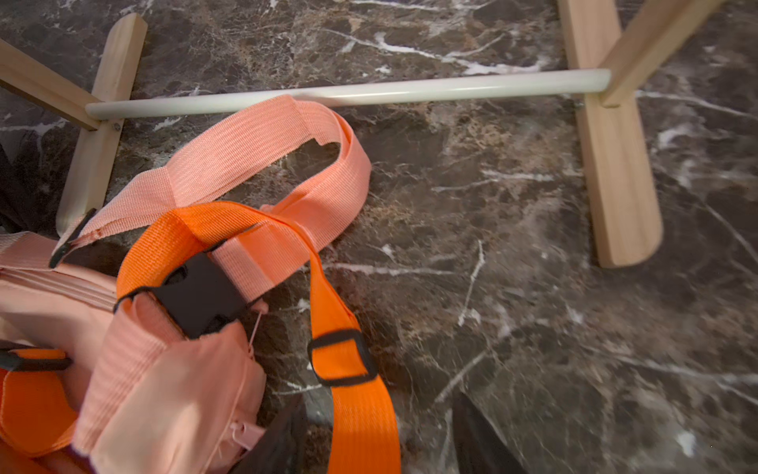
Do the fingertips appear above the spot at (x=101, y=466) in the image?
Yes.
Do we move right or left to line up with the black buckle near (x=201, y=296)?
I'm going with left.
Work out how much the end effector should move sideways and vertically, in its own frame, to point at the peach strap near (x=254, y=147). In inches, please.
Shift 3.9 in to the left and 2.2 in up.
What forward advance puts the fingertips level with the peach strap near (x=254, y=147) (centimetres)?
About 14.7 cm.
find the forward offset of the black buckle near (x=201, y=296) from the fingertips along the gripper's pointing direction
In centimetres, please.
Roughly 6.3 cm.
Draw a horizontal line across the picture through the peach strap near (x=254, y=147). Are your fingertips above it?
No.
